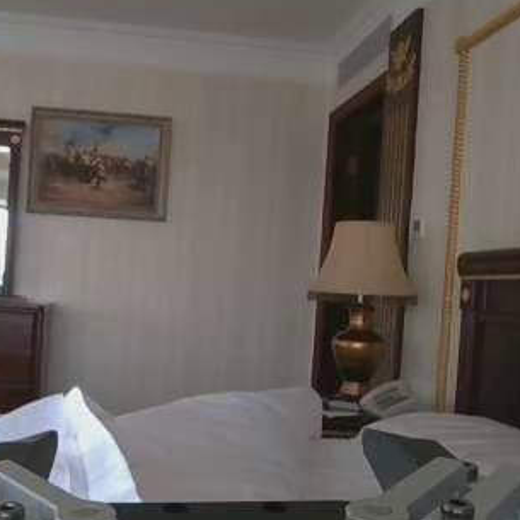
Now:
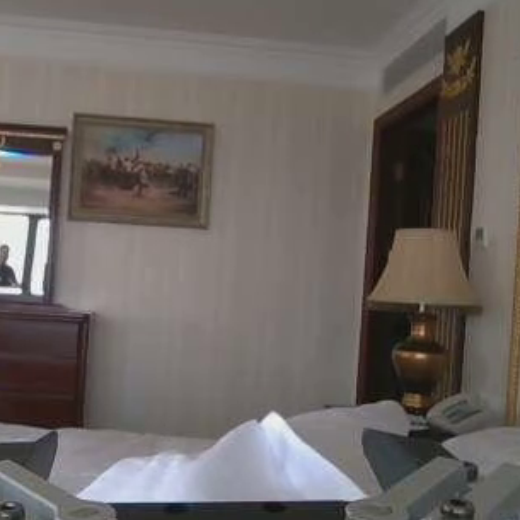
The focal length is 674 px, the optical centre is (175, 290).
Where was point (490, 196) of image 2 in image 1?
[426, 189]
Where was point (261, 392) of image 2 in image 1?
[217, 380]
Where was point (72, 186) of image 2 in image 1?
[30, 179]
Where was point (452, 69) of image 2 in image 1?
[396, 64]
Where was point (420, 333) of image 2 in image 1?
[358, 323]
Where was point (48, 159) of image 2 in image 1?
[7, 152]
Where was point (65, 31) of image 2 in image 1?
[23, 25]
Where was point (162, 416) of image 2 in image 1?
[121, 406]
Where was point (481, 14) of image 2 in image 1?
[421, 11]
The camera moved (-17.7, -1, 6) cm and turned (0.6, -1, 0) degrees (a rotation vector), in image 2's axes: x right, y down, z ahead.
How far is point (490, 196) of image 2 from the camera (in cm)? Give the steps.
Same point in image 1: (426, 189)
Lens distortion: small
With the camera's turn undone = (426, 189) rotated by (-0.6, 1, 0) degrees = (439, 196)
Parallax in x = 439 − 490 = -51 px
Pixels from centre = 439 − 175 = 264 px
Depth = (focal length × move right − pixels from centre × move ahead) / parallax = (674 × (-17.7) − 264 × 6) / (-51) = (-11929.8 − 1584) / (-51) = -13513.8 / (-51) = 265.0 cm
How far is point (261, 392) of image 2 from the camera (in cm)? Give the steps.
Same point in image 1: (217, 380)
Lens distortion: small
With the camera's turn undone = (217, 380) rotated by (-0.6, 1, 0) degrees = (229, 387)
Parallax in x = 229 − 261 = -32 px
Pixels from centre = 229 − 175 = 54 px
Depth = (focal length × move right − pixels from centre × move ahead) / parallax = (674 × (-17.7) − 54 × 6) / (-32) = (-11929.8 − 324) / (-32) = -12253.8 / (-32) = 382.9 cm
